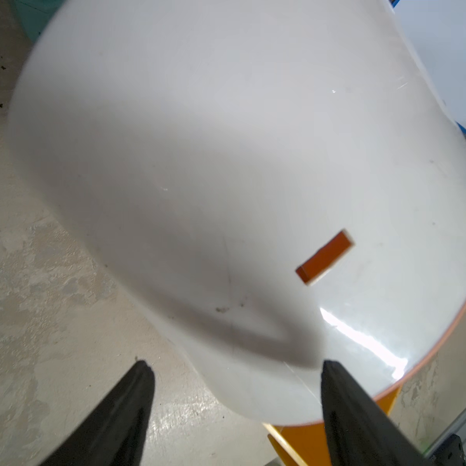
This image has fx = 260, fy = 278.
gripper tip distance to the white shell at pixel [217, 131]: 80 mm.
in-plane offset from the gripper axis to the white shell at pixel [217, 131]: Left: 8 mm / up: 76 mm.
